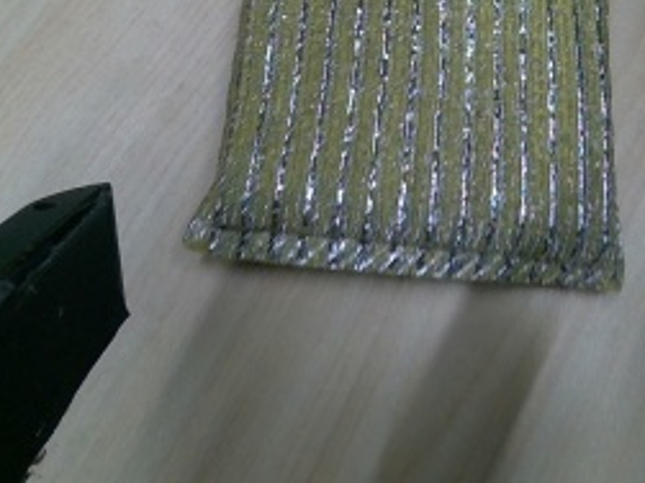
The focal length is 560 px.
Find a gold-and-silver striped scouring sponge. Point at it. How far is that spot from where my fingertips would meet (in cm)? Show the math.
Where the fingertips would meet: at (392, 206), depth ≈ 11.2 cm
Gold-and-silver striped scouring sponge: at (420, 147), depth ≈ 12.8 cm
Ahead = object depth − fingertip depth = 12.8 − 11.2 = 1.6 cm
Right of the fingertips ≈ 0.8 cm
Down from the fingertips ≈ -1.3 cm
Total distance = √(ahead² + right² + down²) = √(1.6² + 0.8² + (-1.3)²) = 2.2 cm
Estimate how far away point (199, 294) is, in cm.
12.2
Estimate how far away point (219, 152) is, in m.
0.129
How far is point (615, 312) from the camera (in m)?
0.125
